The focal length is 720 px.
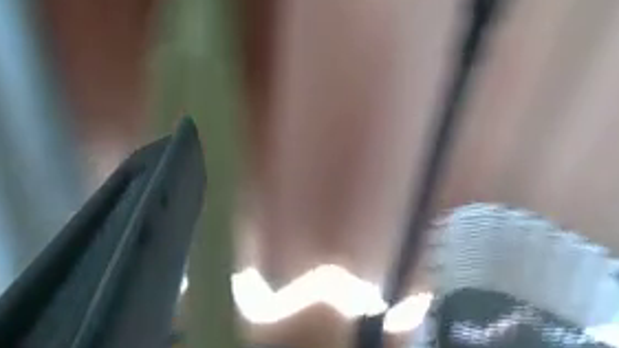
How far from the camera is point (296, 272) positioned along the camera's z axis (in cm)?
125.9

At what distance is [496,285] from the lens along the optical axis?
986 mm

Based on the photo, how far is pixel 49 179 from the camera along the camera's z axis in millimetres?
765

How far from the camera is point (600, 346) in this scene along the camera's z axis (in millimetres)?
909

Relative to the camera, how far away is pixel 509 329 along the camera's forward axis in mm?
1023

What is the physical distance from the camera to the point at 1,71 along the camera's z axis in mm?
641

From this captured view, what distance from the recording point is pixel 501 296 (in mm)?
997
